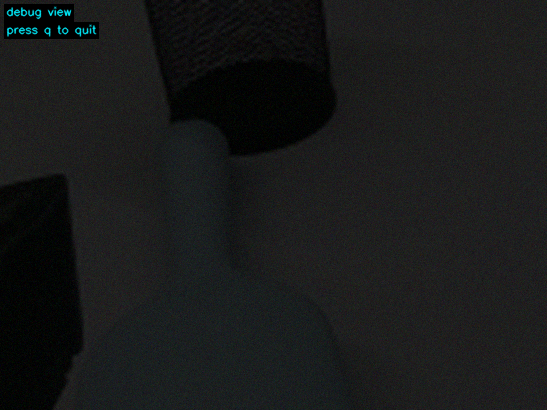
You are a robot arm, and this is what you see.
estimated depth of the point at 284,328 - 8.8 inches
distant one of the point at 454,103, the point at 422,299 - the point at 454,103
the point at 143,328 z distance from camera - 8.9 inches
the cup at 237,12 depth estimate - 12.8 inches
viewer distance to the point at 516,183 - 12.5 inches
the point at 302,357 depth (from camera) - 8.5 inches
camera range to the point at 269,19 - 13.0 inches
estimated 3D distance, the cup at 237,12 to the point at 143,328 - 6.0 inches
